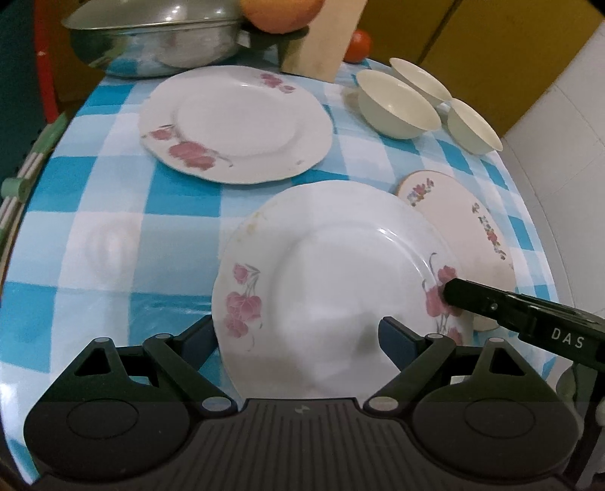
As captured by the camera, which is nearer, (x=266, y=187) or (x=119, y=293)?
(x=119, y=293)

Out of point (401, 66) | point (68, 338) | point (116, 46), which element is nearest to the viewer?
point (68, 338)

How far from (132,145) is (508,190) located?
1.717 feet

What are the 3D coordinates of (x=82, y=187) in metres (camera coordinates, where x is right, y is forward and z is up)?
(-0.166, 0.161, 0.051)

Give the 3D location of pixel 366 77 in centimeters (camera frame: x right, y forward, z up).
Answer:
(7.7, 28.5, 21.2)

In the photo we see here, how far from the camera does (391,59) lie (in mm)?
348

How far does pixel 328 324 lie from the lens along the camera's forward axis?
0.162 meters

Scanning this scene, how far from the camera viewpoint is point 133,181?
0.584 ft

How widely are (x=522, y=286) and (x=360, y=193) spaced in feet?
0.873

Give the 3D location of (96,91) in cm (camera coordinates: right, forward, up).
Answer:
(-22.0, 20.3, 17.5)

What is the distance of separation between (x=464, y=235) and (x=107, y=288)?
0.312m

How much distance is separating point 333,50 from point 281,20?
12.2 centimetres

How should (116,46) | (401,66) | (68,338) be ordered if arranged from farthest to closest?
(401,66) → (116,46) → (68,338)

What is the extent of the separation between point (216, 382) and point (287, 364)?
40 millimetres

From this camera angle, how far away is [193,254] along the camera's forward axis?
17.1 centimetres

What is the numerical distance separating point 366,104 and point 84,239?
0.290 meters

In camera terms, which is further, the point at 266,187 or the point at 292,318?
the point at 266,187

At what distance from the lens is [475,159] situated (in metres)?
0.372

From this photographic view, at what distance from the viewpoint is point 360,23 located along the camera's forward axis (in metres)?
0.358

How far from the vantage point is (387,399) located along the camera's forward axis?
0.208 ft

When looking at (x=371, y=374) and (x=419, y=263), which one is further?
(x=419, y=263)

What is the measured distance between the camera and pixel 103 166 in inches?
6.85

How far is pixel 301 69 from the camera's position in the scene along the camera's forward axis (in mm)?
295
